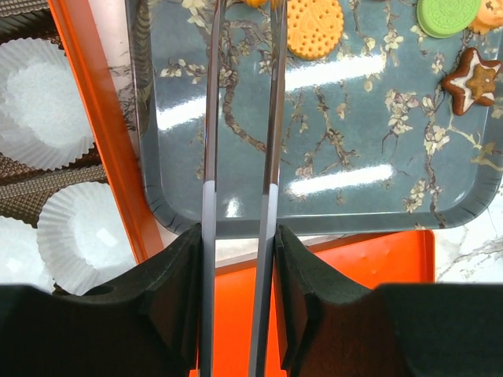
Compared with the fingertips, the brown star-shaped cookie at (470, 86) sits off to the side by 7.1 inches right.
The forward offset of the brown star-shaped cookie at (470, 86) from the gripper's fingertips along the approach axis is 5.6 inches.
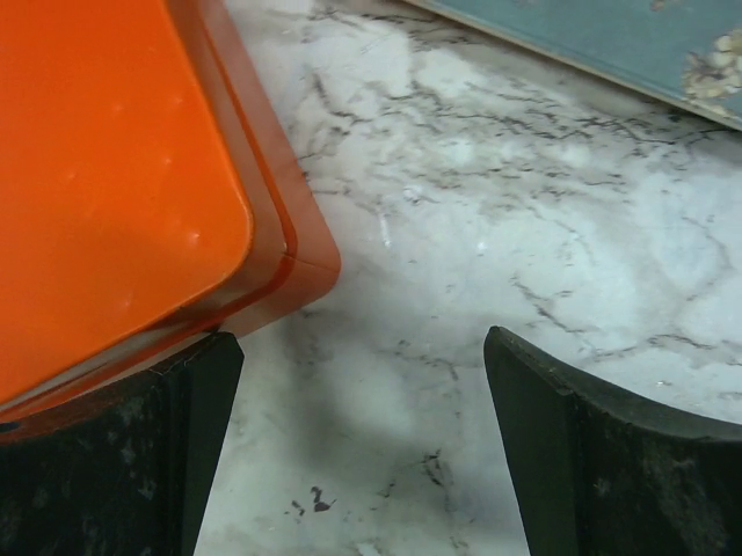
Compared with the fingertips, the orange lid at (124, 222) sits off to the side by 2.0 inches left.
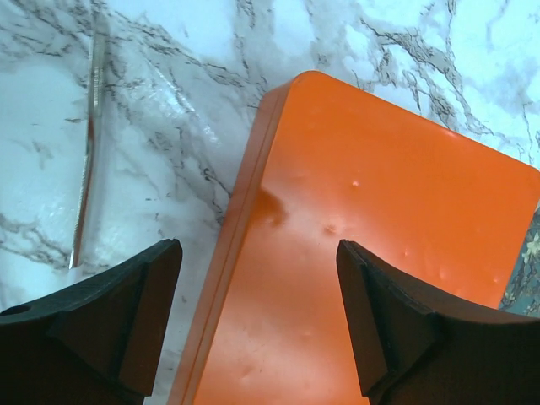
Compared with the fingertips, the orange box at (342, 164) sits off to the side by 1.8 inches right.
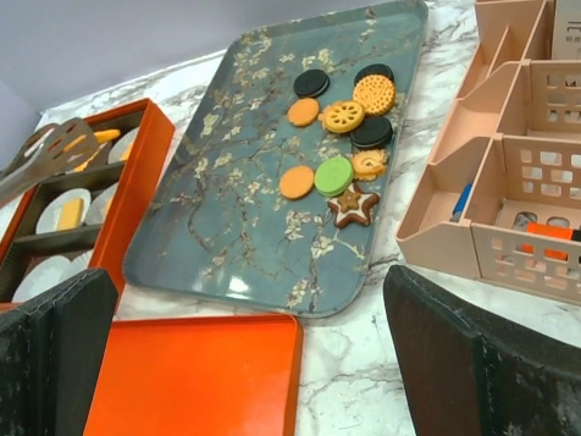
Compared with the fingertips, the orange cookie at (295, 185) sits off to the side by 1.7 inches right.
